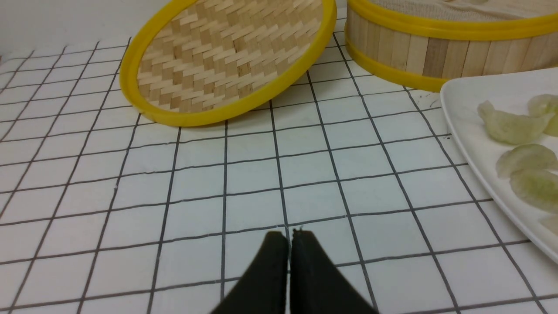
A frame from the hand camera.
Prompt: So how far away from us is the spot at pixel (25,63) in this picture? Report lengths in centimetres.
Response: 56.3

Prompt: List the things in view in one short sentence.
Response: There is a yellow-rimmed woven lid, a round yellow-banded steamer basket, a white plate of pale dumplings and a dark gripper over a white surface with black grid lines.

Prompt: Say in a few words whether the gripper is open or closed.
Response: The gripper is closed.

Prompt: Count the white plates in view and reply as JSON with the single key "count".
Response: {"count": 1}

